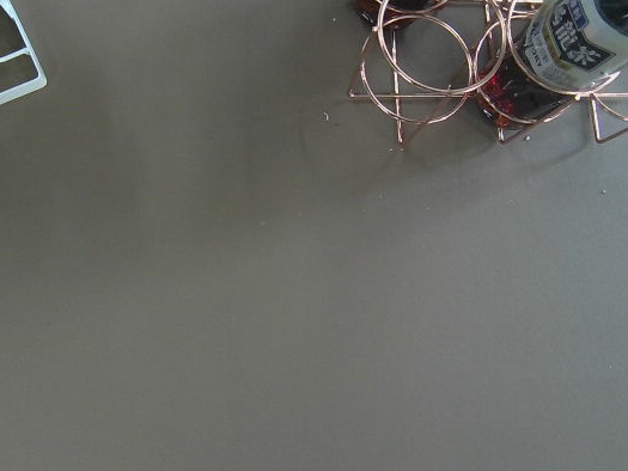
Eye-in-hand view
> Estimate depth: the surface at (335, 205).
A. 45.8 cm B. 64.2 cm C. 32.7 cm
A
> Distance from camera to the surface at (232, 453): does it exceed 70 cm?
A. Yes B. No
B
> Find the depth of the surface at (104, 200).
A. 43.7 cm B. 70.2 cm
A
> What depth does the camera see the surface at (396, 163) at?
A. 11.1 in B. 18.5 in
B
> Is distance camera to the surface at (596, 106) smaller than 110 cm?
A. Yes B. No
A
